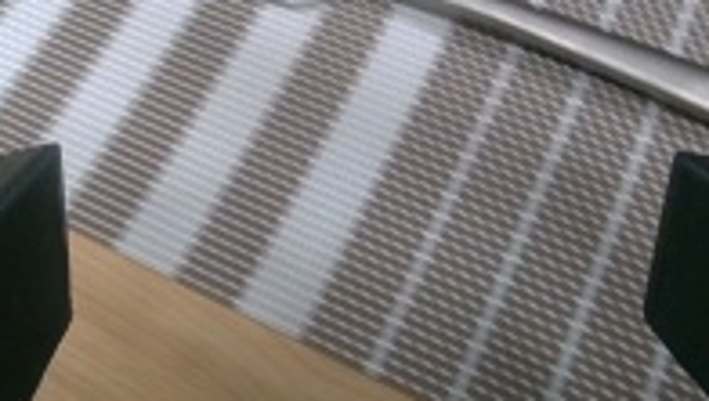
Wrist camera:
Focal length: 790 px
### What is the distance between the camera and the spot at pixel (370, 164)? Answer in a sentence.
Measured from the camera, the spot at pixel (370, 164) is 13.5 centimeters away.

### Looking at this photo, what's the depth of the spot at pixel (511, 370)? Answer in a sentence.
The spot at pixel (511, 370) has a depth from the camera of 12.3 centimeters.

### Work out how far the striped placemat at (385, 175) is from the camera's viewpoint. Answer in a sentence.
The striped placemat at (385, 175) lies at roughly 13.4 centimeters from the camera.

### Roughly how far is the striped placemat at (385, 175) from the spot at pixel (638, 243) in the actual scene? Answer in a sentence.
Between the striped placemat at (385, 175) and the spot at pixel (638, 243), the distance is 4.2 centimeters.

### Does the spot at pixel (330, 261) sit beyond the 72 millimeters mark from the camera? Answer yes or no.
yes

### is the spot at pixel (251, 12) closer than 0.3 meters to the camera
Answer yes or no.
yes

